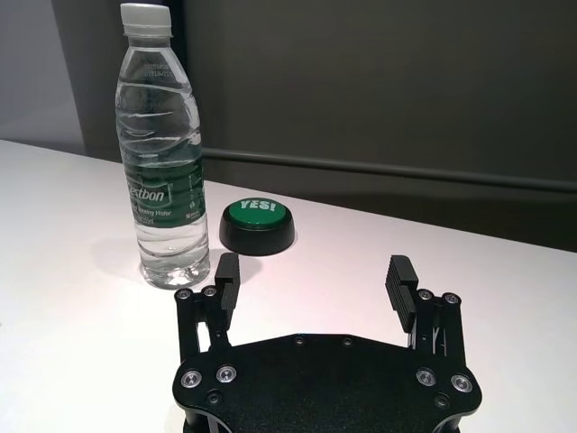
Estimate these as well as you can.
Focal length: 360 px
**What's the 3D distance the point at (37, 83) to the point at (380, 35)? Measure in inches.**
Approx. 26.6 inches

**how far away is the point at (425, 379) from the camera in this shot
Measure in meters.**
Approx. 0.102 meters

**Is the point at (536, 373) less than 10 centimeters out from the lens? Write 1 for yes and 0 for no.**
0

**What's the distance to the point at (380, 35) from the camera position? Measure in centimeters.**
Approx. 77.0 centimeters

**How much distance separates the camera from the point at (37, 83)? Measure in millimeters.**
Approx. 606 millimeters

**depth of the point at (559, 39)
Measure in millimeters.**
Approx. 699 millimeters

